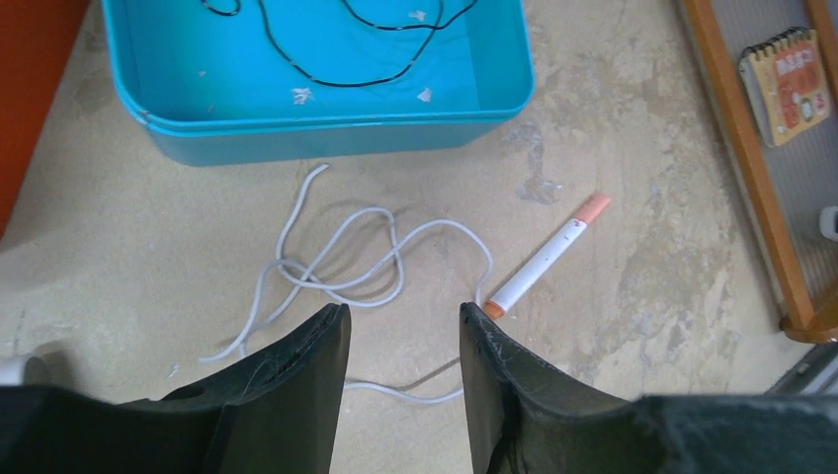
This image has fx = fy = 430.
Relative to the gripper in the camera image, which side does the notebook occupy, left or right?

Right.

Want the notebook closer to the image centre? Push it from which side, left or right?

Right.

